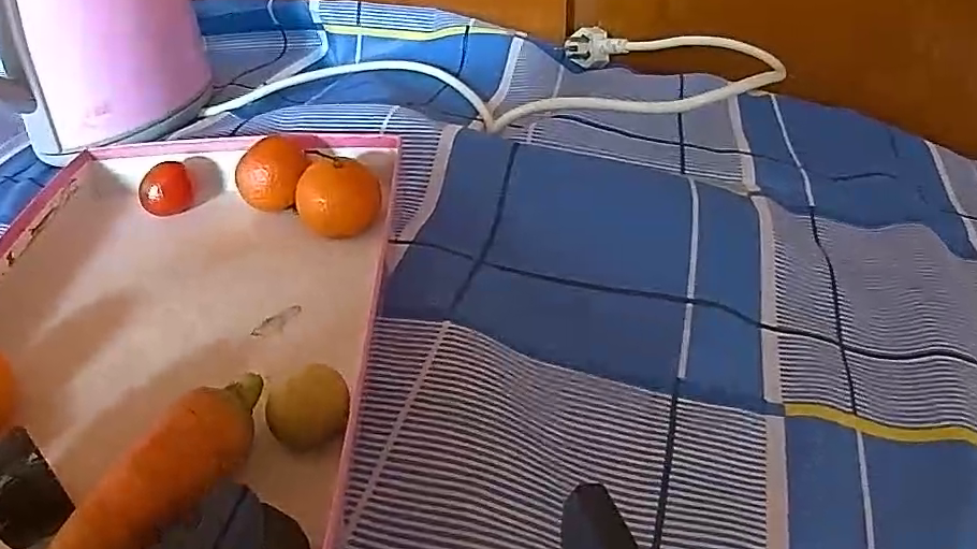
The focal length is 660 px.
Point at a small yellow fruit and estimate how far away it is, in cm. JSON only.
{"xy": [308, 405], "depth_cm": 20.8}
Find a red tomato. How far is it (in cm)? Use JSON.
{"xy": [165, 192], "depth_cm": 32.4}
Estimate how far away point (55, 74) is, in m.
0.352
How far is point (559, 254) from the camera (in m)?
0.298
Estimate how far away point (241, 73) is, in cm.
48.8
